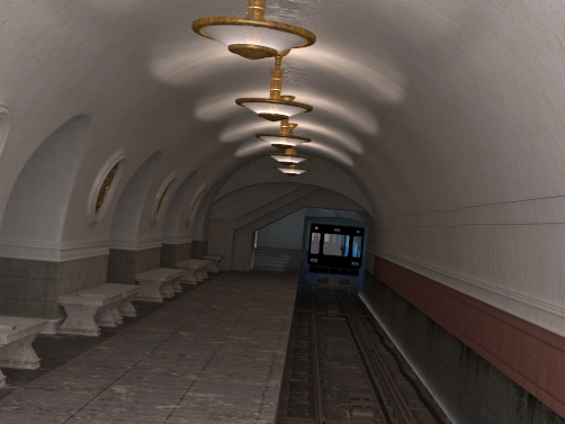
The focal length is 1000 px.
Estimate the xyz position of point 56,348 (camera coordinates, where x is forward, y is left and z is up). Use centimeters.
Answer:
(1240, 272, -166)

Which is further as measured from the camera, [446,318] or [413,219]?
[413,219]

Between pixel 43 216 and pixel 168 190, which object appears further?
pixel 168 190

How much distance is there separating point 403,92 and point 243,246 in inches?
883

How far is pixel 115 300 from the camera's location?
14664 mm

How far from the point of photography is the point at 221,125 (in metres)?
20.5

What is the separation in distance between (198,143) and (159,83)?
742 centimetres

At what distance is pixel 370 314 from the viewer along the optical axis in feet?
108

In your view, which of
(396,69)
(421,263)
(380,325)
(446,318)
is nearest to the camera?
(396,69)

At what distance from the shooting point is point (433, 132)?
13.0 metres

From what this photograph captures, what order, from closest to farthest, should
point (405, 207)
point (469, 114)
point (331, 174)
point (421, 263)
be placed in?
point (469, 114), point (421, 263), point (405, 207), point (331, 174)

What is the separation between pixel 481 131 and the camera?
10390 millimetres

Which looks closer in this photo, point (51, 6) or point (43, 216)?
point (51, 6)

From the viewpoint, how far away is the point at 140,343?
13392mm

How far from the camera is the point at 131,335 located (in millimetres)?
14163

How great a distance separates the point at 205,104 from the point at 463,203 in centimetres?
537

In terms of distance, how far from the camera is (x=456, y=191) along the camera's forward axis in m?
13.8

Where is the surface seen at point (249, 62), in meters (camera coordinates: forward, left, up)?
(14.14, 0.46, 2.10)

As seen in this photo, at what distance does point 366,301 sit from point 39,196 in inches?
955

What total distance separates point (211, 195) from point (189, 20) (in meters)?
20.5

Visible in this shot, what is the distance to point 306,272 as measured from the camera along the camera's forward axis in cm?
3508

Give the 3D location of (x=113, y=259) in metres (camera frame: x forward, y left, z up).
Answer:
(19.74, 3.27, -0.92)

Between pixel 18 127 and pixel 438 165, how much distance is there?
638cm
